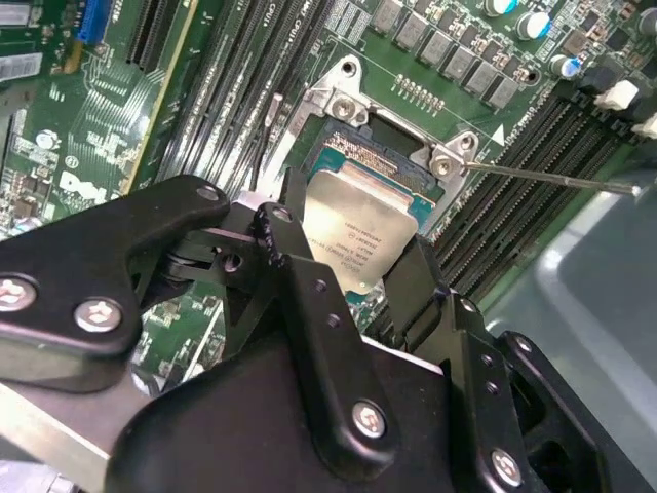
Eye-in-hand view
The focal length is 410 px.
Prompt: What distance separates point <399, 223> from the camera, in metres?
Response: Looks like 0.145 metres.

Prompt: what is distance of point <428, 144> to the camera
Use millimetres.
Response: Around 164 millimetres.

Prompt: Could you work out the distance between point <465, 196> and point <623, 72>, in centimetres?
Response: Straight line: 7.3 centimetres.

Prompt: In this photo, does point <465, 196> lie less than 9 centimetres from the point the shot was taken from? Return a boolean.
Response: false

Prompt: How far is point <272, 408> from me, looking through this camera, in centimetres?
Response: Around 6.3 centimetres.

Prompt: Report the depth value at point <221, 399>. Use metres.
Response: Estimated at 0.060 metres.

